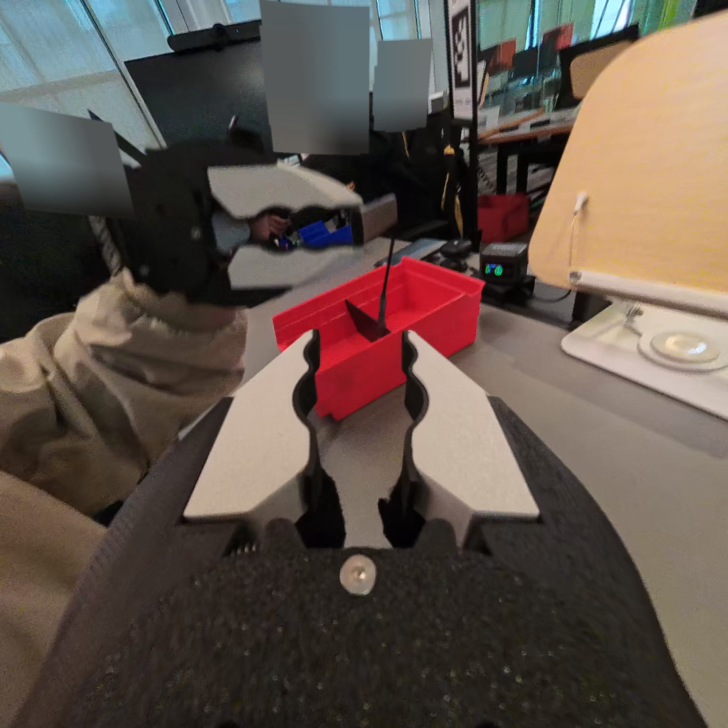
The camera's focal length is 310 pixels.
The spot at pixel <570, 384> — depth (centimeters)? 39.5 centimeters
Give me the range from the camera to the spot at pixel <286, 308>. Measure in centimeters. 82.4 centimeters
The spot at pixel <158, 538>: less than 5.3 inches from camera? yes
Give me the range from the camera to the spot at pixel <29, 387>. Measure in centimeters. 27.7 centimeters
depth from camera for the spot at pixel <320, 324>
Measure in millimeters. 570 millimeters
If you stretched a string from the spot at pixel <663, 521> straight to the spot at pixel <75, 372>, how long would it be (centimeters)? 53.9 centimeters
